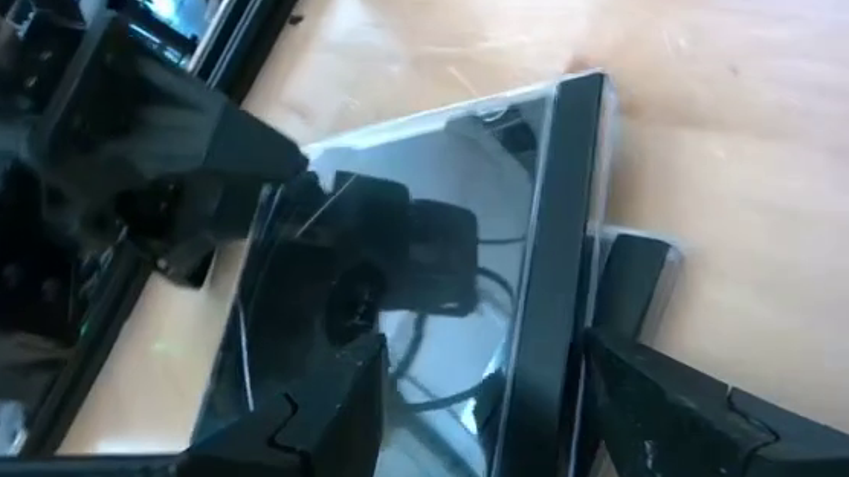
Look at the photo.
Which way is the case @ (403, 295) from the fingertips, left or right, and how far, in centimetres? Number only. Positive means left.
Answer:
2.1
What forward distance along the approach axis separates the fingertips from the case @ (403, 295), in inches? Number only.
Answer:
1.9
